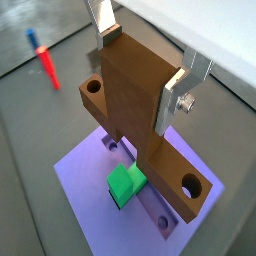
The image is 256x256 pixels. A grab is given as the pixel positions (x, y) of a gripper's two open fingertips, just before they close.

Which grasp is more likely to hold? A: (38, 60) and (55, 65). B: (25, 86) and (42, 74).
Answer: A

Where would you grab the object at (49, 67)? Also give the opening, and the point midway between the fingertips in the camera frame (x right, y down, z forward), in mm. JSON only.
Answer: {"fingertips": [[39, 67], [54, 58]], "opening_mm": 42, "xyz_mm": [-204, -130, 407]}

